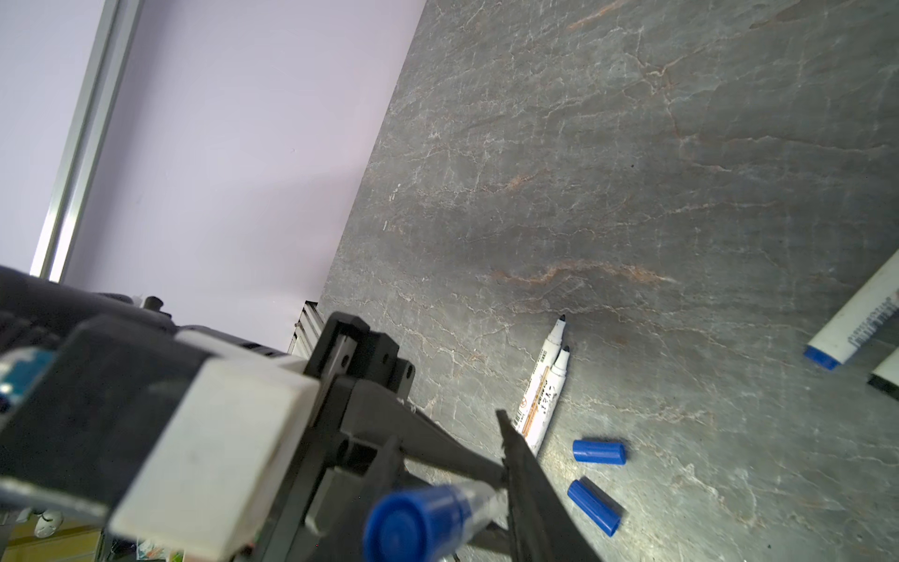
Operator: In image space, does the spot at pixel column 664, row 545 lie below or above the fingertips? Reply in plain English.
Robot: The spot at pixel column 664, row 545 appears below the fingertips in the 2D image.
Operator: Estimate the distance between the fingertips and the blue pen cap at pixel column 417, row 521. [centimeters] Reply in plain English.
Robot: The gap from the gripper tips to the blue pen cap at pixel column 417, row 521 is around 2.8 cm.
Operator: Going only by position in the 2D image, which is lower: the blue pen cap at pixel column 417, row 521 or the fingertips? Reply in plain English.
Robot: The blue pen cap at pixel column 417, row 521 is lower in the 2D image.
